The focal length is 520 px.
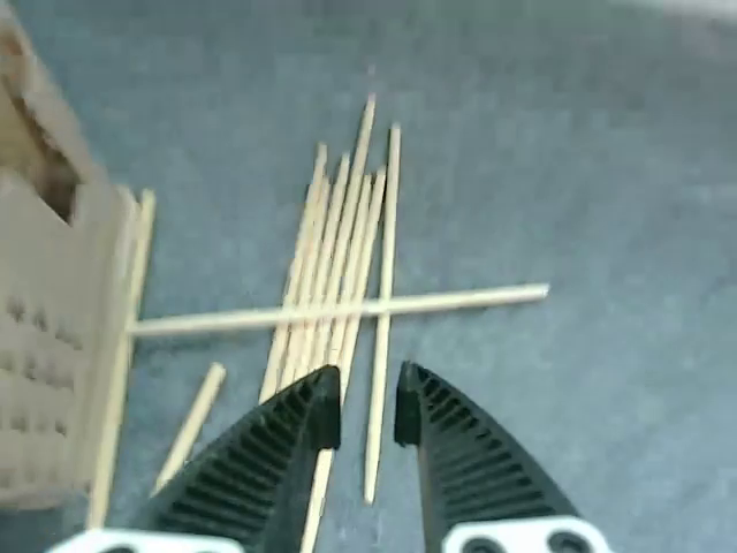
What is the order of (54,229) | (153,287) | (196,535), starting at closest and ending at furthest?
(196,535)
(54,229)
(153,287)

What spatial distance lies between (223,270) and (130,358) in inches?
2.15

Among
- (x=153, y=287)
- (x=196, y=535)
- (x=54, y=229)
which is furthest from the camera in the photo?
(x=153, y=287)

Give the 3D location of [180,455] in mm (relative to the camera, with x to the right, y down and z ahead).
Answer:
(-81, 72, 211)

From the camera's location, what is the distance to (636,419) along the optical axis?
0.797ft

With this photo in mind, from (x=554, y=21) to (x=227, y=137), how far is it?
8.61 inches

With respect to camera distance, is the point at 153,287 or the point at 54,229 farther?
the point at 153,287

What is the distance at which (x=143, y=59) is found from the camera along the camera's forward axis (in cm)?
27.9

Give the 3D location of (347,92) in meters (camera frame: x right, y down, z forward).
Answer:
(-0.018, -0.102, 0.289)

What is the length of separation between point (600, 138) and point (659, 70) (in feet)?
0.24

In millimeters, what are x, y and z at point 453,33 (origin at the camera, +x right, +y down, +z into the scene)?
(44, -147, 316)

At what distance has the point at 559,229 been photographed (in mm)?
274

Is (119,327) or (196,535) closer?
(196,535)

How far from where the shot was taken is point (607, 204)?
28.4cm

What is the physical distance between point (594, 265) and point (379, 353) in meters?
0.12

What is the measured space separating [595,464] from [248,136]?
0.757 ft

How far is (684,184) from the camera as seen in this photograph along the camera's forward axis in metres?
0.30

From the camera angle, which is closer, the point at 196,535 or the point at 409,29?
the point at 196,535

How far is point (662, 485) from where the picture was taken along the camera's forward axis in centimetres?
23.5

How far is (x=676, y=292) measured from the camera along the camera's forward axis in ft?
0.89

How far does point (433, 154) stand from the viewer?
0.920 ft

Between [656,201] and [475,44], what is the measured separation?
0.14m

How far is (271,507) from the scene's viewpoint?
0.08 metres
